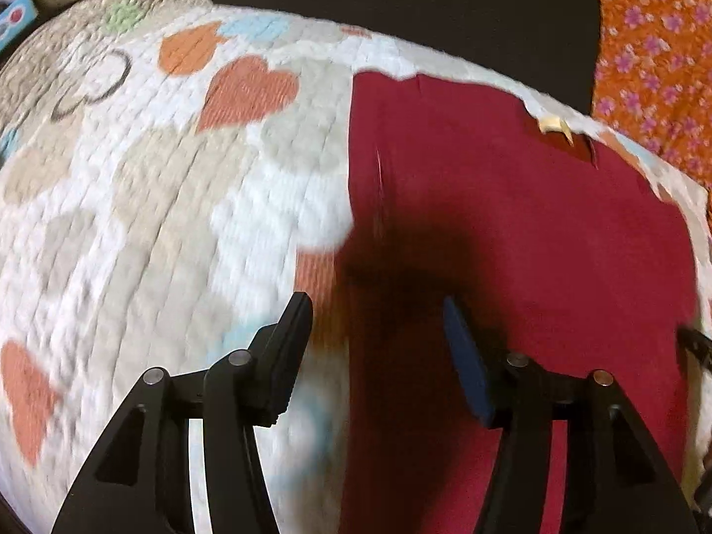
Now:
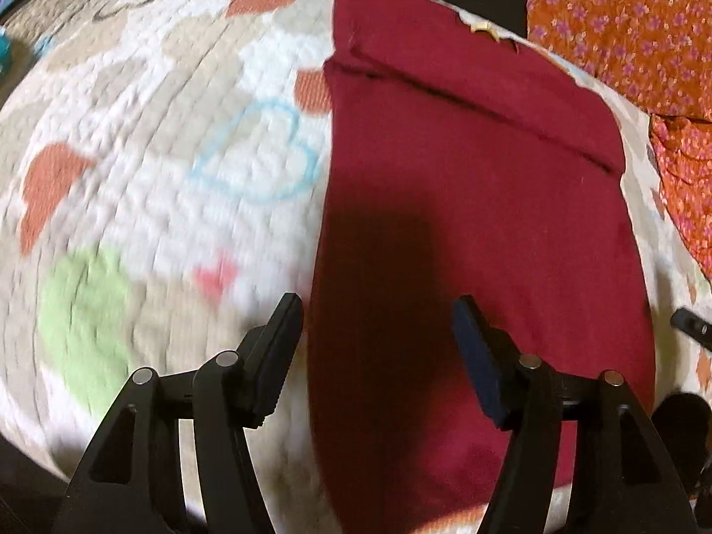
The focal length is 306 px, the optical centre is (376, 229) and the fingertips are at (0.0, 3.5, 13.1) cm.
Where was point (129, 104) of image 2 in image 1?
[80, 302]
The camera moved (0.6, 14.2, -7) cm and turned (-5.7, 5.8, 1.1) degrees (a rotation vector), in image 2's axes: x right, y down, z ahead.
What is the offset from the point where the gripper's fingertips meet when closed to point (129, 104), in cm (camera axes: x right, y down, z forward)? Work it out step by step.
Match in image 1: (80, 302)
Lens distortion: too large to triangulate
Depth by eye ≈ 17.6 cm
Right of the camera ≈ -20.6 cm
Down from the camera ≈ -10.4 cm
From the fingertips = (right, down, depth) - fingertips = (-20.6, -10.4, 17.6) - (0.0, 3.5, 13.1) = (-20.6, -13.9, 4.5) cm
Is that point where the fingertips would close? no
